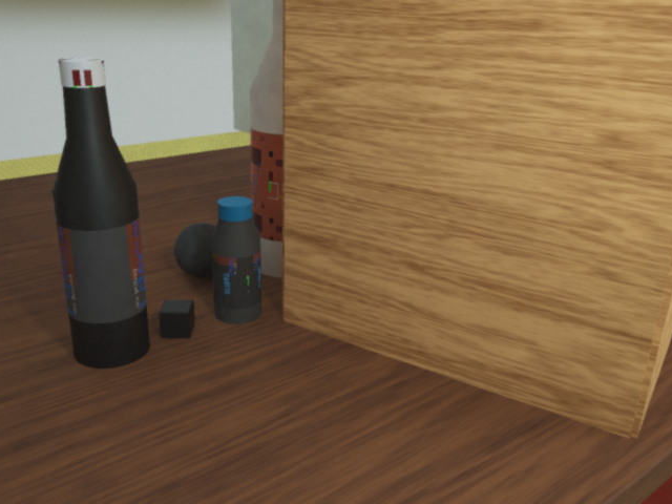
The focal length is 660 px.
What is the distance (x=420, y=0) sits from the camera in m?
0.446

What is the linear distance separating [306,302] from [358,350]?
0.208 ft

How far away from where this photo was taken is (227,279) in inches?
22.80

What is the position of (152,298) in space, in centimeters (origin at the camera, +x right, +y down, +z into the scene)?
(-17.6, 4.5, 63.7)

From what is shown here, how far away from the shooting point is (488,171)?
0.456 meters

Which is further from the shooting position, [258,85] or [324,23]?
[258,85]

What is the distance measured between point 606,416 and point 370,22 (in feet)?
1.055

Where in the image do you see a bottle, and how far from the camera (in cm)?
(236, 263), 57.3 cm

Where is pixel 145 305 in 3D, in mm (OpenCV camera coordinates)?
(-153, 43, 533)

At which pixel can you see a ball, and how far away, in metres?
(195, 250), 0.651 metres

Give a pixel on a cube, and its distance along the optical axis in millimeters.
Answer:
[176, 318], 560 millimeters

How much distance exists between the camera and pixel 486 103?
0.443 m

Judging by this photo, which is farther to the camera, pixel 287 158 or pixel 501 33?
pixel 287 158

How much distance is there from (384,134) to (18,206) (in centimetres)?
60.0

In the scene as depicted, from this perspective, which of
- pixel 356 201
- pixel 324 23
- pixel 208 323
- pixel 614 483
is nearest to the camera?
pixel 614 483

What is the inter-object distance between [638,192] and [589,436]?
17.2 cm

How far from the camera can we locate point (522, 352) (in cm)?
48.4

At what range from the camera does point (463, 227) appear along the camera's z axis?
1.571 feet

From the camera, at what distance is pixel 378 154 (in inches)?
19.63

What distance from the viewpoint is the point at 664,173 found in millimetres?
398
